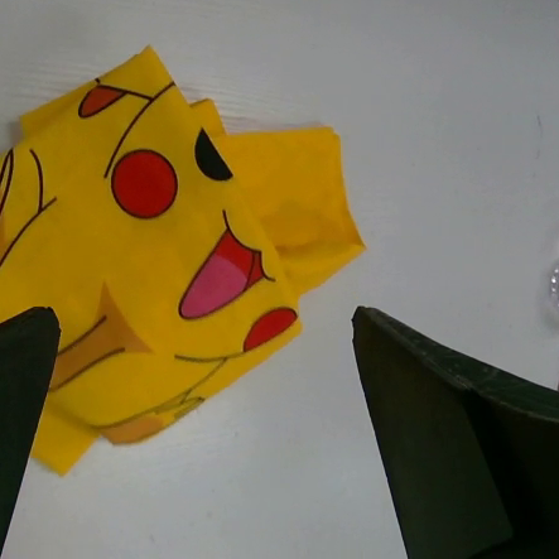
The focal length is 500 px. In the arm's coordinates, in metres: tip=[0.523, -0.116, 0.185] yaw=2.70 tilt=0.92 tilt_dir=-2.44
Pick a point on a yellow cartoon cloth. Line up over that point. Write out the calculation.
Yellow cartoon cloth: pixel (131, 250)
Where the gripper would land: (100, 278)
Error right in the image ≈ 0.014 m
Error up in the image ≈ 0.014 m
Image right, in the arm's axes = (cos(yaw), sin(yaw)) = (cos(2.70), sin(2.70)) = (-0.904, 0.427)
Image up, in the arm's axes = (-sin(yaw), cos(yaw)) = (-0.427, -0.904)
Move = error right × image right + error up × image up = 0.014 × (-0.904, 0.427) + 0.014 × (-0.427, -0.904) = (-0.019, -0.007) m
Goal = tip + move = (0.523, -0.116) + (-0.019, -0.007) = (0.504, -0.123) m
Distance to move = √((-0.019)² + (-0.007)²) = 0.02025 m
Lined up to begin with (within 0.02 m)? 0.02025 ≥ 0.02, so no
